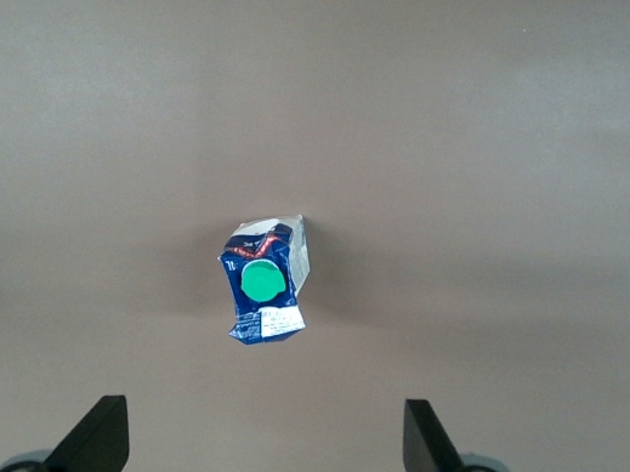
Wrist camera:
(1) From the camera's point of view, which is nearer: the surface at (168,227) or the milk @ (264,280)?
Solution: In the depth comparison of the surface at (168,227) and the milk @ (264,280), the closer one is the milk @ (264,280).
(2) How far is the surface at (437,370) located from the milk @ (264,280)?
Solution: Measured in 3D, the distance from the surface at (437,370) to the milk @ (264,280) is 12.7 in.
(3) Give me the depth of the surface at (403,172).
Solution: Along the camera's viewing axis, the surface at (403,172) is 21.5 in out.
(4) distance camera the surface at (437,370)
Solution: From where the picture was taken, the surface at (437,370) is about 23.2 in away.
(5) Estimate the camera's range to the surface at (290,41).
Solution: The image puts the surface at (290,41) at a depth of 20.5 in.
